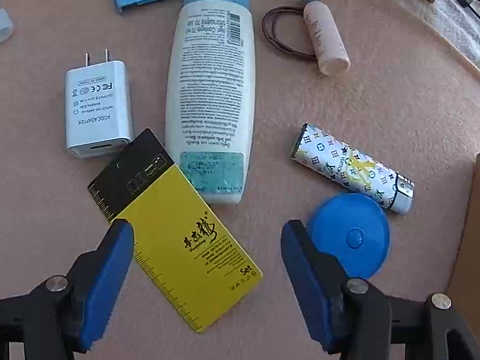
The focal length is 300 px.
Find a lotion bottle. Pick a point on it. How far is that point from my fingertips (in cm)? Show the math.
Where the fingertips would meet: pixel (208, 230), depth ≈ 12.9 cm
Lotion bottle: pixel (212, 88), depth ≈ 14.7 cm
Forward = object depth − fingertip depth = 14.7 − 12.9 = 1.8 cm
Right of the fingertips ≈ 0.2 cm
Down from the fingertips ≈ -6.6 cm
Straight-line distance = √(forward² + right² + down²) = √(1.8² + 0.2² + (-6.6)²) = 6.8 cm
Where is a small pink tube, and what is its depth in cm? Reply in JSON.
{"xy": [324, 34], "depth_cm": 16.7}
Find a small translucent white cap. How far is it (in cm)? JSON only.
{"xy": [0, 27], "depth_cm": 17.8}
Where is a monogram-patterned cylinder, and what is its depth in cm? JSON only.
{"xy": [351, 168], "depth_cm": 15.1}
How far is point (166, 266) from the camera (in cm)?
13.8
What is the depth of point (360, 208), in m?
0.142
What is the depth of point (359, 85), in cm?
17.9
